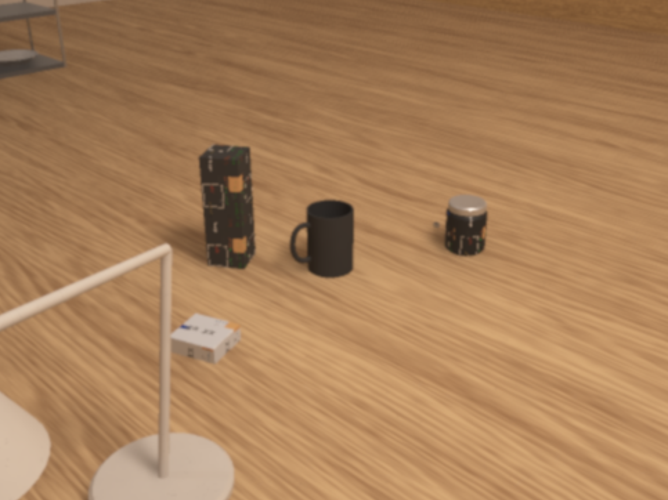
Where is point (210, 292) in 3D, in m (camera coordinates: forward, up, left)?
(1.327, -0.070, 0.205)

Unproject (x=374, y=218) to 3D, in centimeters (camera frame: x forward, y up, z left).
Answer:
(158.5, 6.3, -8.0)

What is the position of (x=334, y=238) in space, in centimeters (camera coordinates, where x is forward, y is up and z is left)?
(133.3, 2.0, 0.0)

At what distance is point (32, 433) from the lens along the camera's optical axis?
58.9 centimetres

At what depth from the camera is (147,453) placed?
94.8cm

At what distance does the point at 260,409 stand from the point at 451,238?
21.27 inches

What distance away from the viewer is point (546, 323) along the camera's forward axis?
48.42 inches

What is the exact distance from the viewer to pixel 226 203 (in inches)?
52.95

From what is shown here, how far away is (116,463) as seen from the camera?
3.065 ft

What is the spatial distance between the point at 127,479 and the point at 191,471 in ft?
0.233

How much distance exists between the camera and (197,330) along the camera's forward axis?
3.841 ft

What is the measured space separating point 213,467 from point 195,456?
3.0 centimetres

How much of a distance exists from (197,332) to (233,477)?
29.9 centimetres

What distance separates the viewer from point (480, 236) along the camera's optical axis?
1.419 meters

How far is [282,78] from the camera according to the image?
2585 millimetres

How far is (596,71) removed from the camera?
104.17 inches
